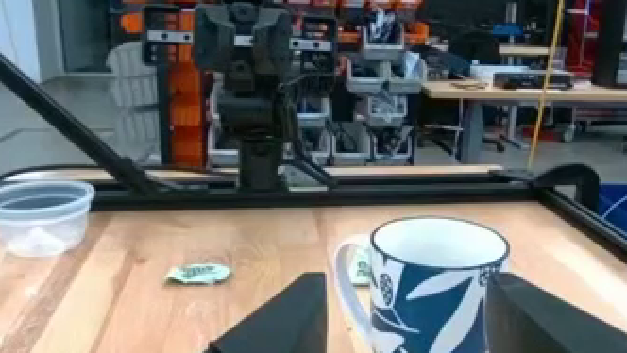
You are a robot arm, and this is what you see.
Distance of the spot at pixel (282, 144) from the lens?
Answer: Maybe 0.75 metres.
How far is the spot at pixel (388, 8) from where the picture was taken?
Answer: Looks like 2.17 metres.
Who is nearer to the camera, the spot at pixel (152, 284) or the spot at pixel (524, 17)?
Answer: Looks like the spot at pixel (152, 284).
